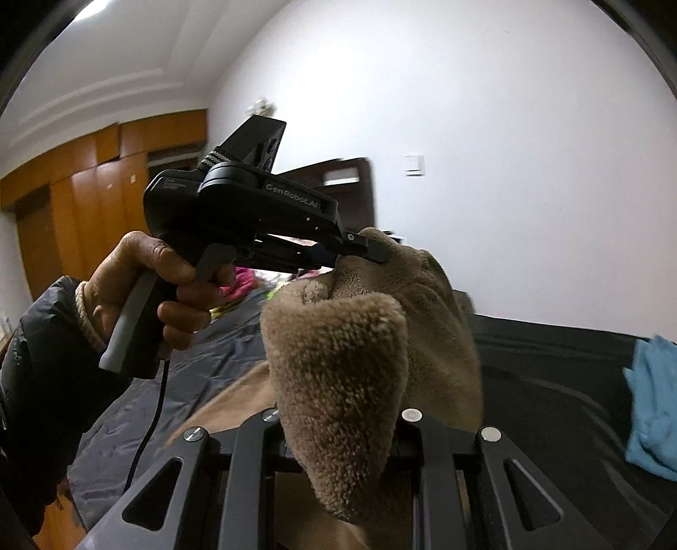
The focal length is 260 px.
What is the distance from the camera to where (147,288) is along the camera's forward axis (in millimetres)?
132

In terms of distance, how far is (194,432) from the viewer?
6.7 centimetres

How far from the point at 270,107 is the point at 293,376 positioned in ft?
7.003

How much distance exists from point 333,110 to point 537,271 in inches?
50.03

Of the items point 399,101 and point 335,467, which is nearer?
point 335,467

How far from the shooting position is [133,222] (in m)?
2.390

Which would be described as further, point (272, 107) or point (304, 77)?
point (272, 107)

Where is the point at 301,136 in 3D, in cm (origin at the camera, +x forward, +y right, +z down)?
(139.9, -25.5, -102.2)

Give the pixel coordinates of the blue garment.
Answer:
(652,402)

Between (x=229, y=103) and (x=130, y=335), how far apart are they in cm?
294.7

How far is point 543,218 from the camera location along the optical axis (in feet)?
2.229

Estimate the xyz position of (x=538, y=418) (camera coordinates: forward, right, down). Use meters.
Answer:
(0.173, 0.181, 0.110)

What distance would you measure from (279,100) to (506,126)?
1.530 meters

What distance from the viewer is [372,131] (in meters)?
1.053

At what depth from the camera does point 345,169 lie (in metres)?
1.223

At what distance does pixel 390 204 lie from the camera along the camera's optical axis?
1150 mm

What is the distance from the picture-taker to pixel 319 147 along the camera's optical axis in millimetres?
1332

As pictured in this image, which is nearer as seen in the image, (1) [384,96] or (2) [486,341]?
(2) [486,341]
